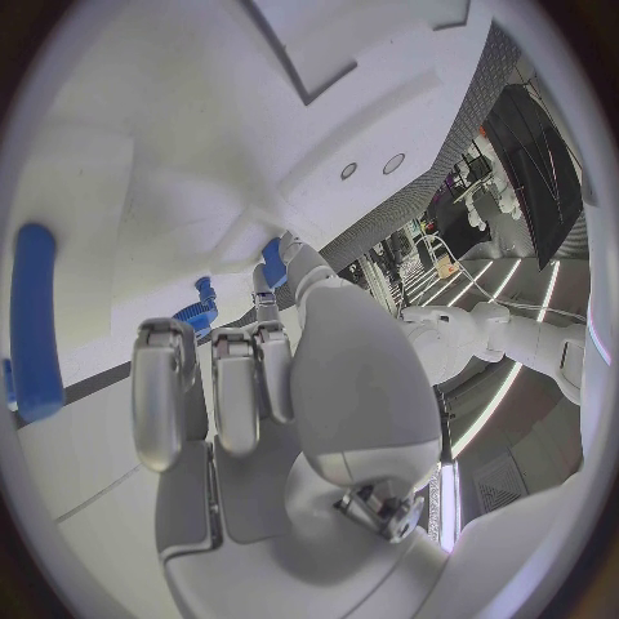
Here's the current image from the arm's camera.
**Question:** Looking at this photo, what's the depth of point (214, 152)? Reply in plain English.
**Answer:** It's 53 mm away.

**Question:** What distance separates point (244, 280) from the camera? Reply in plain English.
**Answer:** Estimated at 189 mm.

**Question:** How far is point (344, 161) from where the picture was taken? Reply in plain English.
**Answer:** It's roughly 94 mm from the lens.

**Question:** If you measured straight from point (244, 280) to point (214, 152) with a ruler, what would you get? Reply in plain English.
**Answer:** Somewhere around 141 mm.

